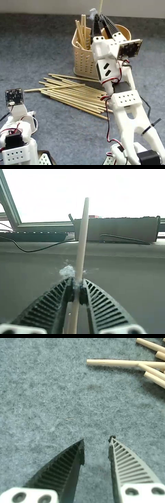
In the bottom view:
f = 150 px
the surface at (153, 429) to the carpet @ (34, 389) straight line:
11.9 cm.
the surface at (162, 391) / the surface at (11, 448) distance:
15.1 cm.
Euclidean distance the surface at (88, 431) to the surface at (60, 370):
6.8 cm.
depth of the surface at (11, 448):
15.0 cm.
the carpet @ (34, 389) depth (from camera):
15.7 cm.
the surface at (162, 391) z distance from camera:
14.2 cm.
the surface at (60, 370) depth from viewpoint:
15.7 cm.
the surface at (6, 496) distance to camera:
7.2 cm.
